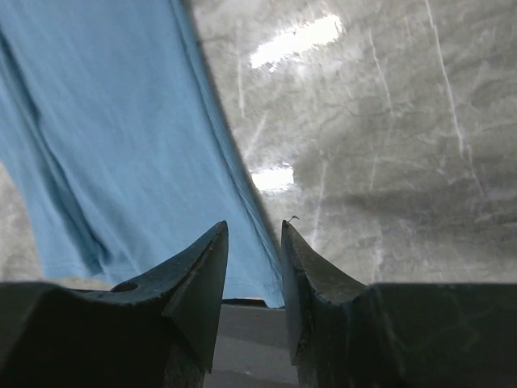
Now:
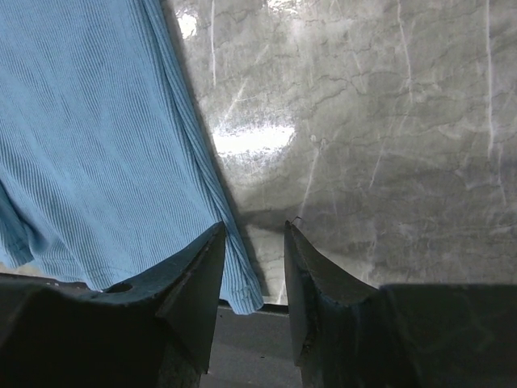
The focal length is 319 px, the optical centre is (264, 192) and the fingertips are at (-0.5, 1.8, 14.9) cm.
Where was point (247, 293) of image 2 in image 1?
[277, 287]
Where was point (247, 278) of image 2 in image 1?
[277, 273]
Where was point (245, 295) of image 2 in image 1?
[275, 289]
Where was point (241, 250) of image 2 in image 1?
[270, 250]
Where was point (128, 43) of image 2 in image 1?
[179, 90]
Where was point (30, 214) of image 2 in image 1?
[100, 233]
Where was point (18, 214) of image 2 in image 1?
[91, 233]
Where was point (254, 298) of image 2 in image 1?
[282, 292]
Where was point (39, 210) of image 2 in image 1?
[108, 228]
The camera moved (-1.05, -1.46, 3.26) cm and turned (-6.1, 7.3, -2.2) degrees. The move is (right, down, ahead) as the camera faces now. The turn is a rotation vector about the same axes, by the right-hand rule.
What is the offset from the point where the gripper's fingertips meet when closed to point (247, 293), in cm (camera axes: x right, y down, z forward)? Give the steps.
In image 1: (277, 287)
Lens distortion: small
Without the rotation = (277, 287) rotated by (6.1, -7.3, 2.2) degrees = (233, 251)
Disparity in y = 251 − 293 = -42 px
Pixels from centre = 251 − 192 = 59 px
Depth = (focal length × move down − pixels from centre × move ahead) / disparity = (319 × (-1.46) − 59 × 3.26) / (-42) = (-465.74 − 192.34) / (-42) = -658.08 / (-42) = 15.7 cm
Right of the camera = (x − centre x) × depth / focal length = (247 − 264) × 15.7 / 319 = -0.8 cm
Down from the camera = (y − centre y) × depth / focal length = (293 − 192) × 15.7 / 319 = 5.0 cm
Offset = (right, down, depth) − fingertips = (-0.8, 5.0, 15.7) − (-0.5, 1.8, 14.9) = (-0.3, 3.2, 0.8) cm
Between the fingers? no
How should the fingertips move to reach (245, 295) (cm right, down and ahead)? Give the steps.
In image 1: (275, 289)
Lens distortion: small
Without the rotation = (275, 289) rotated by (6.1, -7.3, 2.2) degrees = (231, 253)
Disparity in y = 253 − 295 = -42 px
Pixels from centre = 253 − 192 = 61 px
Depth = (focal length × move down − pixels from centre × move ahead) / disparity = (319 × (-1.46) − 61 × 3.26) / (-42) = (-465.74 − 198.86) / (-42) = -664.6 / (-42) = 15.8 cm
Right of the camera = (x − centre x) × depth / focal length = (245 − 264) × 15.8 / 319 = -0.9 cm
Down from the camera = (y − centre y) × depth / focal length = (295 − 192) × 15.8 / 319 = 5.1 cm
Offset = (right, down, depth) − fingertips = (-0.9, 5.1, 15.8) − (-0.5, 1.8, 14.9) = (-0.4, 3.3, 0.9) cm
Between the fingers? no
